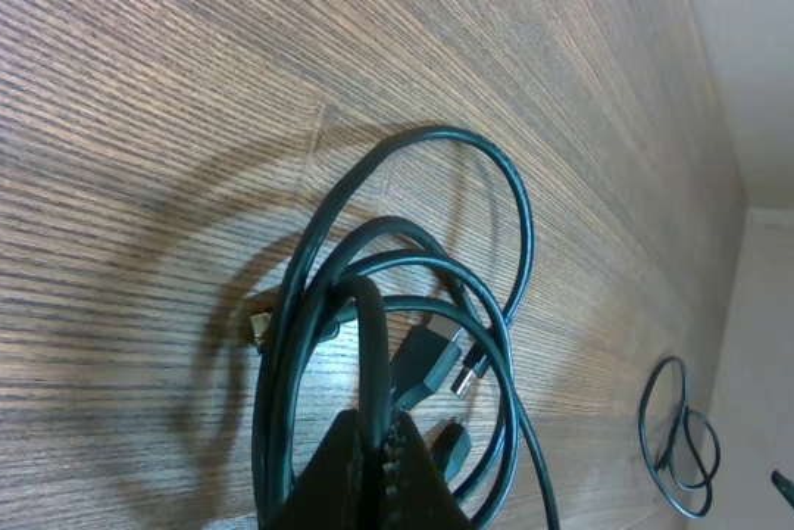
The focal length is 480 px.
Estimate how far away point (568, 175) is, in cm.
29.1
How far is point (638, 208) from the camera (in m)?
0.398
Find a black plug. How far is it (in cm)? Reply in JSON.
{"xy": [427, 355], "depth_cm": 19.6}
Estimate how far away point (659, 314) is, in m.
0.488
